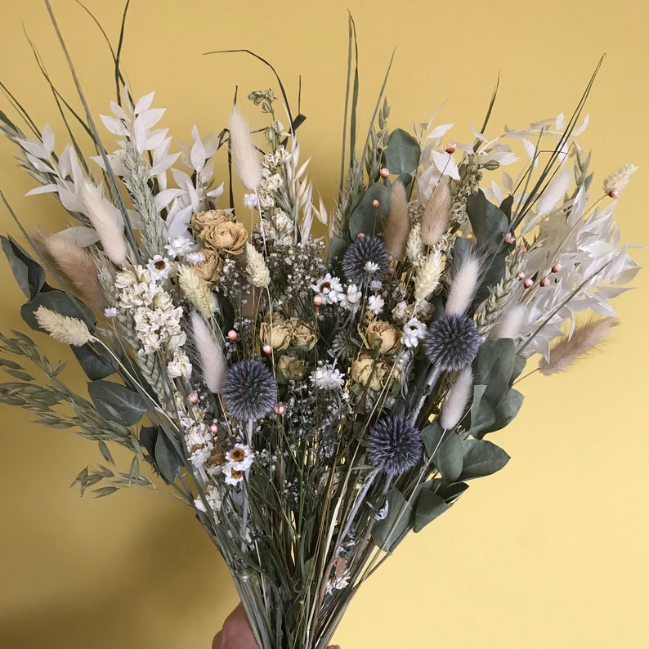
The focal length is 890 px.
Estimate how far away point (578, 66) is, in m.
0.834
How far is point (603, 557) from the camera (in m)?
0.879
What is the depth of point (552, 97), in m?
0.837
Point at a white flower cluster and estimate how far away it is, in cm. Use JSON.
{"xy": [150, 311], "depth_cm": 60.6}
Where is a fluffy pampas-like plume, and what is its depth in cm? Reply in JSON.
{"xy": [243, 152], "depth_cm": 62.7}
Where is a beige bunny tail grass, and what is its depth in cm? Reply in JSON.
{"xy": [577, 345], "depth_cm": 66.2}
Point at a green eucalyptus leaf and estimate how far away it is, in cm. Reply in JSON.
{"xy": [57, 306], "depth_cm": 64.1}
